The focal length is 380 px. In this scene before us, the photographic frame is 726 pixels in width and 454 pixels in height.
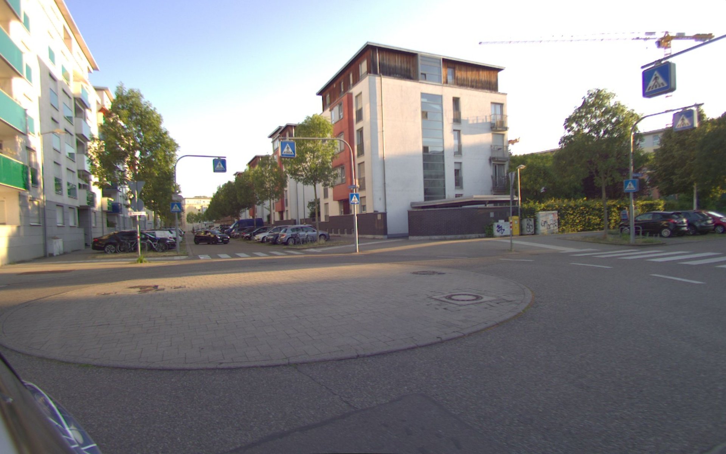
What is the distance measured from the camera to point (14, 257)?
18.3m

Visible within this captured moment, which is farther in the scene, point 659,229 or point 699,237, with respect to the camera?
point 659,229

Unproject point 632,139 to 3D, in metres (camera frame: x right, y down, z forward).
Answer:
(14.93, -4.52, 20.45)

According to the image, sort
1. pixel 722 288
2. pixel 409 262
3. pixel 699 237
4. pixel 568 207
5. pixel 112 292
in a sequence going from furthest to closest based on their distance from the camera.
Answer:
pixel 568 207, pixel 699 237, pixel 409 262, pixel 112 292, pixel 722 288

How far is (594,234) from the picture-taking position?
23569 millimetres

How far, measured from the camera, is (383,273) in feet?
35.4

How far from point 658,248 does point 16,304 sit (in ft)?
71.6

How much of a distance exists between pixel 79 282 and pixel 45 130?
1756 centimetres

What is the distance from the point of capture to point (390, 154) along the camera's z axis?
98.6ft

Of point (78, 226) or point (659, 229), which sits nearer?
point (659, 229)

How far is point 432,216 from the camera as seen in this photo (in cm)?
2431

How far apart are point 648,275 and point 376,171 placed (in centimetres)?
2155

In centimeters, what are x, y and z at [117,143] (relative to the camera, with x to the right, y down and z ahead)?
(-1269, -424, 1993)

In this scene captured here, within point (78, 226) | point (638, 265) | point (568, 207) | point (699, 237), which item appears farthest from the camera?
point (78, 226)

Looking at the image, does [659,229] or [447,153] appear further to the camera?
[447,153]

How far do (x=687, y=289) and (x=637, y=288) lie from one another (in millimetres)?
796

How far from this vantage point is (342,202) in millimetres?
35817

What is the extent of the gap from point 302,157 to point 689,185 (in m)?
39.5

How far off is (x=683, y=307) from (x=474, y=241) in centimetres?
1623

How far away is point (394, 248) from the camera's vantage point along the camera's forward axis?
69.8 feet

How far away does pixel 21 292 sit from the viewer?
30.7ft

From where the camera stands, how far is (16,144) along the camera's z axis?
19.2 metres

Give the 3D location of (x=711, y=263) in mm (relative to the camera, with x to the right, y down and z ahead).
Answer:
(10575, 1095, 11258)
